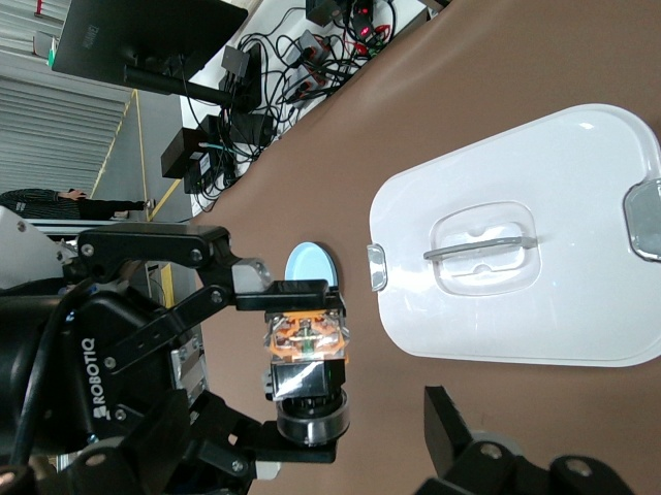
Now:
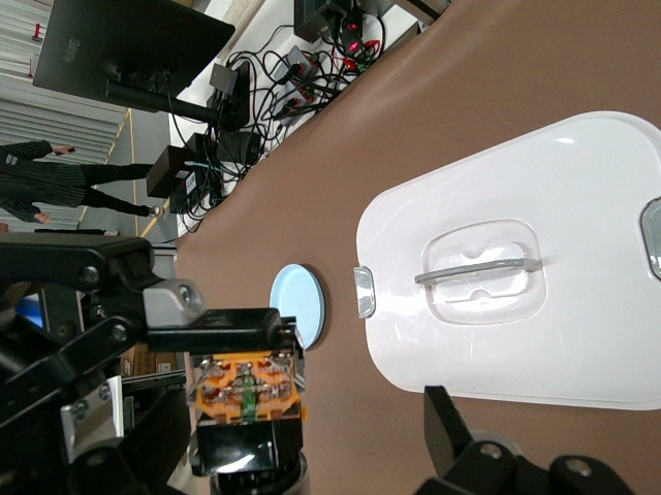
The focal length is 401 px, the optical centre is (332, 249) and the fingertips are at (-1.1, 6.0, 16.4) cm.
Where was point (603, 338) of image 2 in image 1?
[589, 306]
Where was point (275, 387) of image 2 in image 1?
[327, 336]
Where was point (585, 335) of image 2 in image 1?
[573, 304]
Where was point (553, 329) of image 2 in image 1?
[545, 299]
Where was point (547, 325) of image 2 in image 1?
[541, 295]
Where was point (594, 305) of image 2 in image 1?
[582, 278]
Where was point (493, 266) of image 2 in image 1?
[493, 244]
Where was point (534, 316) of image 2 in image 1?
[529, 287]
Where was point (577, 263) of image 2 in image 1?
[568, 241]
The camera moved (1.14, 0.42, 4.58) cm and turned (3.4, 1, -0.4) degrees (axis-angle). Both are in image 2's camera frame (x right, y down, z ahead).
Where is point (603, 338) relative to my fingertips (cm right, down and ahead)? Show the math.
Same point in image 1: (589, 306)
Lens distortion: small
Without the rotation = (589, 306) rotated by (-3.4, -1, 0.4) degrees = (581, 332)
Parallax in x = 581 - 603 = -22 px
Pixels from centre = 581 - 332 = 249 px
Depth = (focal length · move right - pixels from centre · move ahead) / parallax = (401 · 1.14 - 249 · 4.58) / (-22) = (457.14 - 1140.42) / (-22) = -683.28 / (-22) = 31.1 cm
Right of the camera ≈ 21.3 cm
Down from the camera ≈ 7.0 cm
From the fingertips = (right, down, depth) - fingertips = (21.3, 7.0, 31.1) - (-1.1, 6.0, 16.4) = (22.4, 1.0, 14.7) cm
Would the fingertips close on that exact spot? no
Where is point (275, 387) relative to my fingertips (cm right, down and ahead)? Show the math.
Same point in image 1: (327, 336)
Lens distortion: small
Without the rotation = (327, 336) rotated by (-3.4, -1, 0.4) degrees = (319, 361)
Parallax in x = 319 - 275 = 44 px
Pixels from centre = 319 - 332 = -13 px
Depth = (focal length · move right - pixels from centre · move ahead) / parallax = (401 · 1.14 - (-13) · 4.58) / 44 = (457.14 - (-59.54)) / 44 = 516.68 / 44 = 11.7 cm
Right of the camera = (x - centre x) · depth / focal length = (275 - 332) · 11.7 / 401 = -1.7 cm
Down from the camera = (y - centre y) · depth / focal length = (387 - 249) · 11.7 / 401 = 4.0 cm
From the fingertips = (right, down, depth) - fingertips = (-1.7, 4.0, 11.7) - (-1.1, 6.0, 16.4) = (-0.6, -2.0, -4.7) cm
Would the fingertips close on that exact spot? no
